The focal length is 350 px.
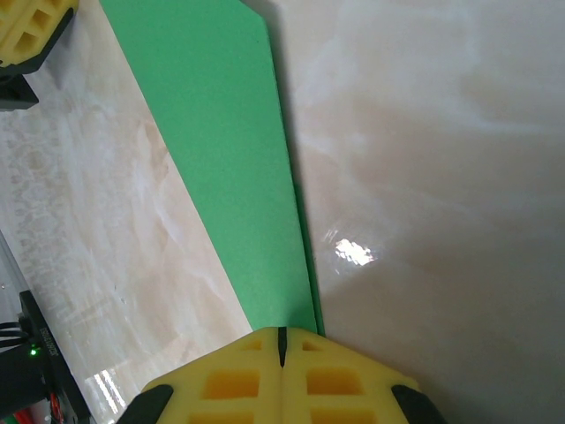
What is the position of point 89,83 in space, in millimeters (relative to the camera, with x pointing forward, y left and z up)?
(161, 90, 62)

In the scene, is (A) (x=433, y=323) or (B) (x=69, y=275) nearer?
(A) (x=433, y=323)

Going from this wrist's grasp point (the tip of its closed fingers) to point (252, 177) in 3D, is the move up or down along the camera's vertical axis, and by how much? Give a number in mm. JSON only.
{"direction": "up", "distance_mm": 45}

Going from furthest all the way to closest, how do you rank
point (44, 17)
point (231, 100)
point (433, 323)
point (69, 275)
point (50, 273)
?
point (50, 273) > point (69, 275) > point (44, 17) > point (231, 100) > point (433, 323)

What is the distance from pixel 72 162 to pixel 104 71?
7.7 cm

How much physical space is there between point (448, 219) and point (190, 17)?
0.271 feet

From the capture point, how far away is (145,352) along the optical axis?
178mm

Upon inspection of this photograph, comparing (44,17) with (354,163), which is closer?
(354,163)

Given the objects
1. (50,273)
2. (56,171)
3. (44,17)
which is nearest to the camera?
(44,17)

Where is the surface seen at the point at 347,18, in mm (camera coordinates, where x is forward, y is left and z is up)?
(66, -12, 38)

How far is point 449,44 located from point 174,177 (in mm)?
95

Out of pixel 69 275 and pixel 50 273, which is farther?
pixel 50 273

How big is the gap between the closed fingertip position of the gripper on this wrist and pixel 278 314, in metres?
0.009

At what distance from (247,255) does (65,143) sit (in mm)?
167

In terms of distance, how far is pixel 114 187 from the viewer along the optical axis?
0.536 feet

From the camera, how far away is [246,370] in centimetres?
7.1

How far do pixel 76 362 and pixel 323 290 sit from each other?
31.7 centimetres

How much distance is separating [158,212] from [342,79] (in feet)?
0.310

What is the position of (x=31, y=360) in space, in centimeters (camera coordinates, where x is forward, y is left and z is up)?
(34.6, 25.3, -14.6)

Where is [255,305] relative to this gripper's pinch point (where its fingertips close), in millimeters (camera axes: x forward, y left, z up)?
(9, 9, 9)

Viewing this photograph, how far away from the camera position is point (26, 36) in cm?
14.4

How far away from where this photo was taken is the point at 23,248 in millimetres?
389

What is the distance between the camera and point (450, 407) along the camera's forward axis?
6.7cm

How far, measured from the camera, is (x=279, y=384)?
6.4cm

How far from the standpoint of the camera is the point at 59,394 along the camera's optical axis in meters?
0.347

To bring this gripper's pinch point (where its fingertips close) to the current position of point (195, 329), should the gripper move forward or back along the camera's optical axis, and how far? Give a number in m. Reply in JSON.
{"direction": "forward", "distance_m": 0.041}

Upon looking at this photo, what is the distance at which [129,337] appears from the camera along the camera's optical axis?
191 millimetres
